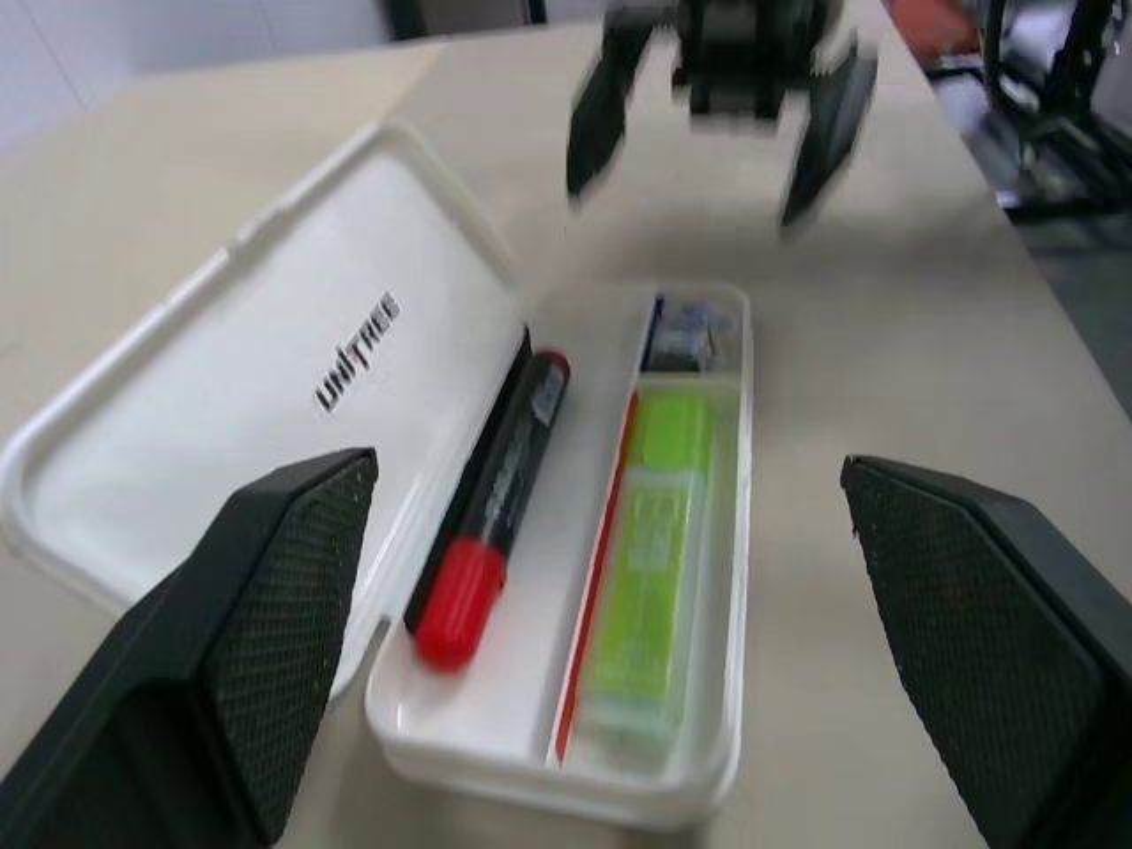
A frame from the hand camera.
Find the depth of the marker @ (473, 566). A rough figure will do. approx. 0.20m
